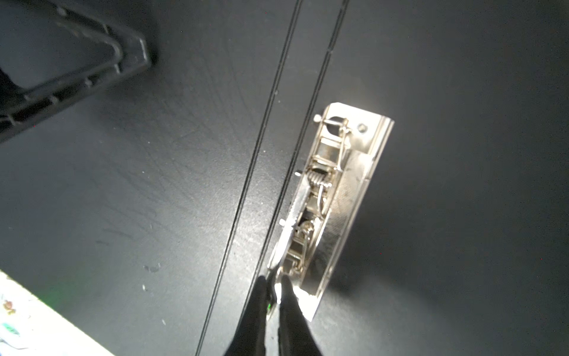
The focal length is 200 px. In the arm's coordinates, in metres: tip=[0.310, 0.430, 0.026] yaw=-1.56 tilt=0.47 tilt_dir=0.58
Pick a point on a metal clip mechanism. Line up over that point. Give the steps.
Metal clip mechanism: at (352, 134)
Going straight down, the gripper lands at: (280, 268)
Offset right in the picture ≈ 0.036 m
Offset up in the picture ≈ 0.068 m
Picture right, in the arm's axes = (cos(yaw), sin(yaw)) = (cos(-1.56), sin(-1.56)) = (0.011, -1.000)
Picture up, in the arm's axes = (-sin(yaw), cos(yaw)) = (1.000, 0.011)
Move = offset right × picture right + offset up × picture up = 0.036 × (0.011, -1.000) + 0.068 × (1.000, 0.011) = (0.068, -0.035) m
Target = tip + move = (0.310, 0.430) + (0.068, -0.035) = (0.378, 0.395) m
Distance to move = √(0.068² + (-0.035)²) = 0.076 m
Already lined up (within 0.02 m)? 0.076 ≥ 0.02, so no
